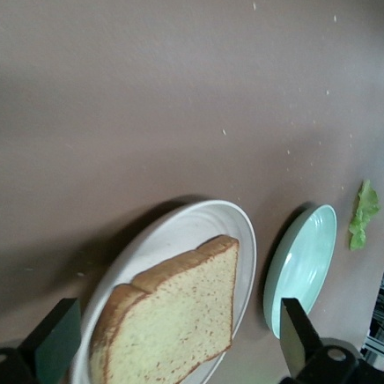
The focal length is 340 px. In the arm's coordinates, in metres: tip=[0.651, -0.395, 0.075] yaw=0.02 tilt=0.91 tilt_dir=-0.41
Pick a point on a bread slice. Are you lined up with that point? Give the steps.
Bread slice: pixel (174, 323)
Where the gripper would land if lowered vertically: (86, 243)
Offset right in the image ≈ 0.047 m
Offset up in the image ≈ -0.092 m
Image right, in the arm's axes = (cos(yaw), sin(yaw)) = (cos(0.02), sin(0.02)) = (1.000, 0.020)
Image up, in the arm's axes = (-sin(yaw), cos(yaw)) = (-0.020, 1.000)
Move = offset right × image right + offset up × image up = 0.047 × (1.000, 0.020) + (-0.092) × (-0.020, 1.000) = (0.049, -0.091) m
Goal = tip + move = (0.651, -0.395) + (0.049, -0.091) = (0.700, -0.486) m
Length of the move = √(0.049² + (-0.091)²) = 0.103 m
Lined up (within 0.02 m)? 0.103 ≥ 0.02, so no
